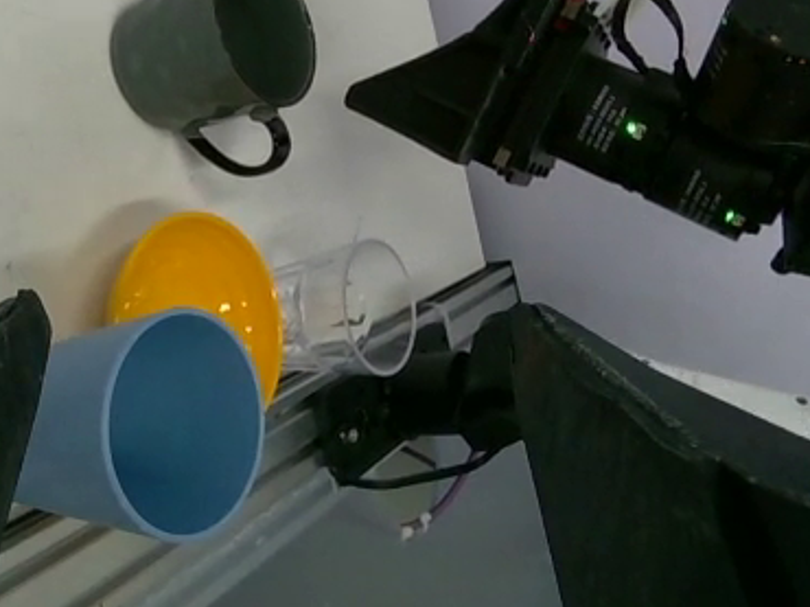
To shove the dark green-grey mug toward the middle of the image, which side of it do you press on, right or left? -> left
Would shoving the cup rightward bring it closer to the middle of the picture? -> yes
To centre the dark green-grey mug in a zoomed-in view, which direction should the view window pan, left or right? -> left
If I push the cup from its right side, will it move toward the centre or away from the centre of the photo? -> away from the centre
